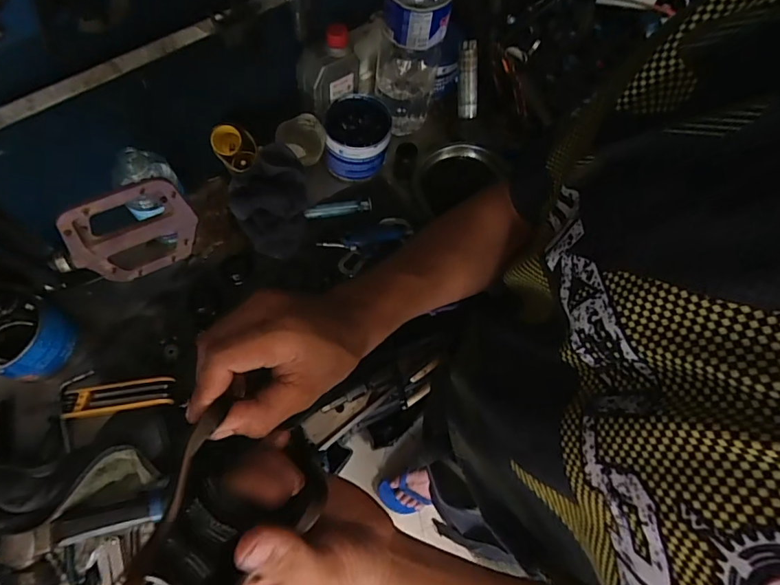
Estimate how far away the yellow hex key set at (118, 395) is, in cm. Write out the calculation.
Endpoints: (61, 405), (175, 389)
True span ≈ 14.2 cm
Span in pixels = √((175 − 61)² + (405 − 389)²) = 115 px
Focal length ≈ 450 px
Distance = focal length × true span / span in pixels = 450 × 14.2 / 115 = 55.6 cm
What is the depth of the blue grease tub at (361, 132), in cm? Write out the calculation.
Endpoints: (357, 94), (357, 181)
True span ≈ 13.4 cm
Span in pixels = 181 − 94 = 87 px
Distance = focal length × true span / span in pixels = 450 × 13.4 / 87 = 69.3 cm
